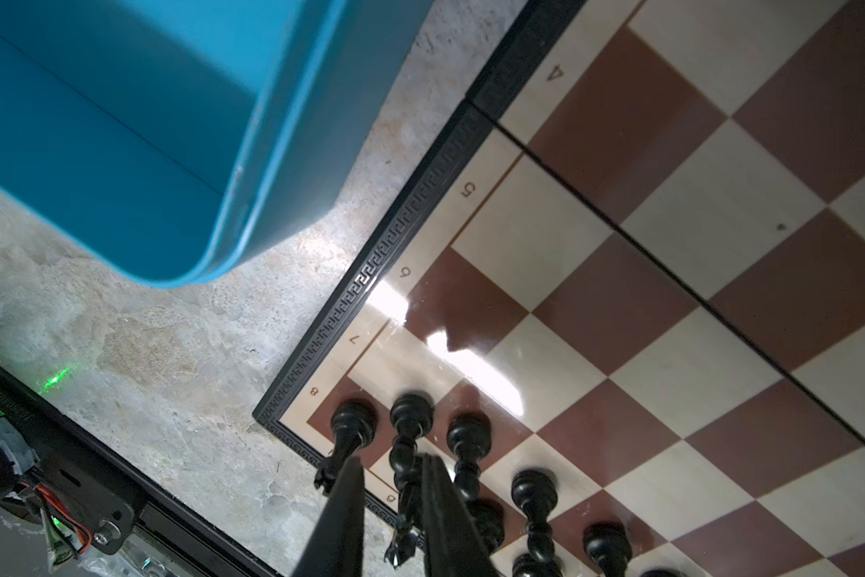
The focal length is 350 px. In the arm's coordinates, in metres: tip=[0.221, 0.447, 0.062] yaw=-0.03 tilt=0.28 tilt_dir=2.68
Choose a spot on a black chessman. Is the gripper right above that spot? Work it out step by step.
Black chessman: pixel (410, 410)
Where the gripper would land: (412, 389)
Error right in the picture ≈ 0.000 m
Error up in the picture ≈ -0.007 m
Picture right, in the arm's axes = (cos(yaw), sin(yaw)) = (cos(-0.03), sin(-0.03)) = (1.000, -0.030)
Picture up, in the arm's axes = (-sin(yaw), cos(yaw)) = (0.030, 1.000)
Move = error right × picture right + error up × picture up = 0.000 × (1.000, -0.030) + (-0.007) × (0.030, 1.000) = (0.000, -0.007) m
Goal = tip + move = (0.221, 0.447) + (0.000, -0.007) = (0.221, 0.440) m
Distance to move = √(0.000² + (-0.007)²) = 0.007 m
Lined up (within 0.02 m)? 0.007 < 0.02, so yes
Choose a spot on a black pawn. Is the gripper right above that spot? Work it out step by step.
Black pawn: pixel (604, 542)
Where the gripper would land: (412, 389)
Error right in the picture ≈ 0.070 m
Error up in the picture ≈ -0.047 m
Picture right, in the arm's axes = (cos(yaw), sin(yaw)) = (cos(-0.03), sin(-0.03)) = (1.000, -0.030)
Picture up, in the arm's axes = (-sin(yaw), cos(yaw)) = (0.030, 1.000)
Move = error right × picture right + error up × picture up = 0.070 × (1.000, -0.030) + (-0.047) × (0.030, 1.000) = (0.069, -0.049) m
Goal = tip + move = (0.221, 0.447) + (0.069, -0.049) = (0.290, 0.398) m
Distance to move = √(0.069² + (-0.049)²) = 0.085 m
Lined up (within 0.02 m)? 0.085 ≥ 0.02, so no
